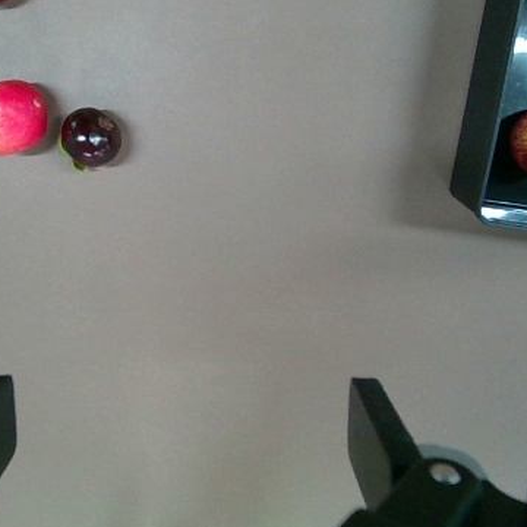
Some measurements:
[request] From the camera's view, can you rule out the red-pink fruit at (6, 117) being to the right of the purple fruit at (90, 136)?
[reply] yes
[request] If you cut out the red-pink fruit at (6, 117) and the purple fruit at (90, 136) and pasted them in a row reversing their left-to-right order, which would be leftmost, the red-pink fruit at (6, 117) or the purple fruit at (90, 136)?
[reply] the purple fruit
